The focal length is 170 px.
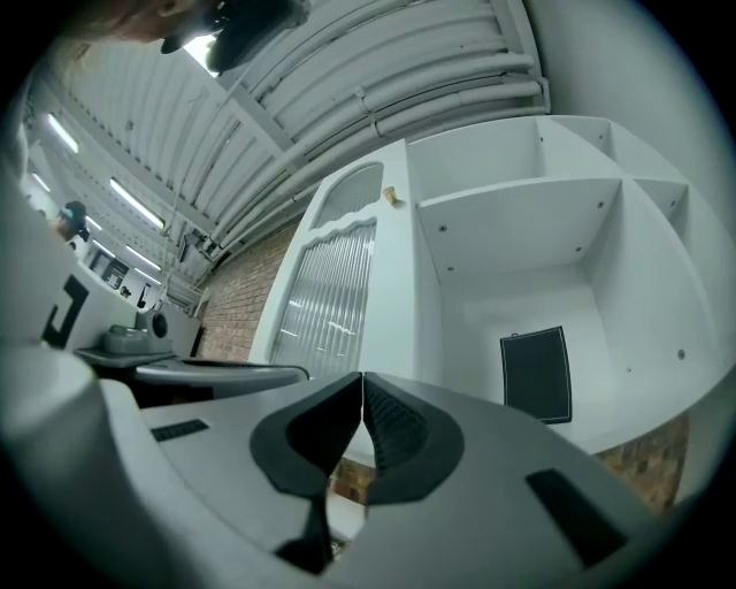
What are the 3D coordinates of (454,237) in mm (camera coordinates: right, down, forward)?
(161, -97, 295)

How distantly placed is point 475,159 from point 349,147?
0.821m

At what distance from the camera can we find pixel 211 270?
259.0 centimetres

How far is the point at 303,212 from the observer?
1.415 meters

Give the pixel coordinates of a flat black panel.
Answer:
(534, 375)

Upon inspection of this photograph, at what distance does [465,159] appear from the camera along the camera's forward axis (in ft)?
1.302

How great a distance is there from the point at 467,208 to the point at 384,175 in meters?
0.192

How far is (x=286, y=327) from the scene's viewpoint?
0.886ft

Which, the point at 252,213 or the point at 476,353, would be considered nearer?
the point at 476,353

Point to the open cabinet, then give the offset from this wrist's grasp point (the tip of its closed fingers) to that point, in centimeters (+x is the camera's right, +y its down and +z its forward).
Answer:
(516,206), offset (24.4, -18.5, 10.3)

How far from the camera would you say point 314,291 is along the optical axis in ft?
0.909

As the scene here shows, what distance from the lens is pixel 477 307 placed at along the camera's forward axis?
0.367 metres

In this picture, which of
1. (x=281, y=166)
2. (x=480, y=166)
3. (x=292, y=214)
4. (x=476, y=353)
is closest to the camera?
(x=476, y=353)

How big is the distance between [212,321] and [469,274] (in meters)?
2.180

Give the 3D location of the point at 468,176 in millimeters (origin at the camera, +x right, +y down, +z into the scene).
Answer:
(314, -353, 440)

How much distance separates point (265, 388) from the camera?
81 mm

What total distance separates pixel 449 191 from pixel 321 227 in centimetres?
43.8

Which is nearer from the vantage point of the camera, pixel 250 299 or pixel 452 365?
pixel 452 365

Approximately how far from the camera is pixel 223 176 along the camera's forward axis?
1.397 m
